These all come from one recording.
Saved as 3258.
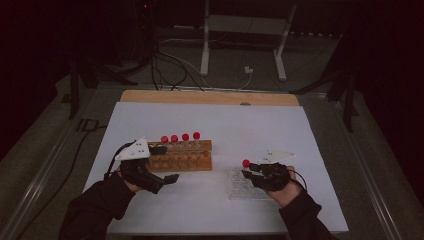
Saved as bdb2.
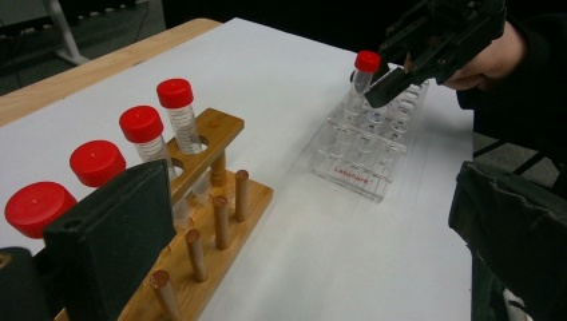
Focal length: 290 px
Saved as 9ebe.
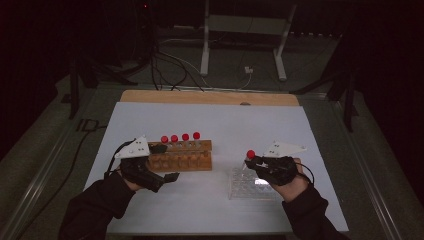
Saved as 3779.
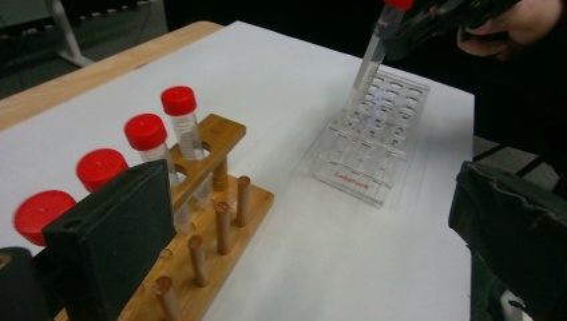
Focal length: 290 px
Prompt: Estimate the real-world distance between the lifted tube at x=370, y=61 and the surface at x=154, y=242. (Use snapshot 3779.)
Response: 23.5 cm

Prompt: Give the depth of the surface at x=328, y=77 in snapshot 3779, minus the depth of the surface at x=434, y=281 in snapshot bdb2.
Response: 25.7 cm

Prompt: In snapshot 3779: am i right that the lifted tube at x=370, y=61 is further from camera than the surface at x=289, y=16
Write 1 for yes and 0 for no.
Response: 0

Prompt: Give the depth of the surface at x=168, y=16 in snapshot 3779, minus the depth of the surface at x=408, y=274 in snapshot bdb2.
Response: 116.6 cm

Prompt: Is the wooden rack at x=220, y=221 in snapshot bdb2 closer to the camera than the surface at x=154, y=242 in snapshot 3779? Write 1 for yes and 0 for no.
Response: 0

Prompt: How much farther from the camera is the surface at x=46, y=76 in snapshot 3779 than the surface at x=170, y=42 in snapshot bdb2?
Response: 90.6 cm

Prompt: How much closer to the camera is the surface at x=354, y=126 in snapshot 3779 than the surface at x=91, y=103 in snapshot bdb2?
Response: 8.4 cm

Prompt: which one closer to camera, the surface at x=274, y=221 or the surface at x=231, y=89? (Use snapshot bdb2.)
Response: the surface at x=274, y=221

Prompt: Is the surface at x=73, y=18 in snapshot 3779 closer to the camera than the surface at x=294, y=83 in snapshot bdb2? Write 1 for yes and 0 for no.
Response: 0

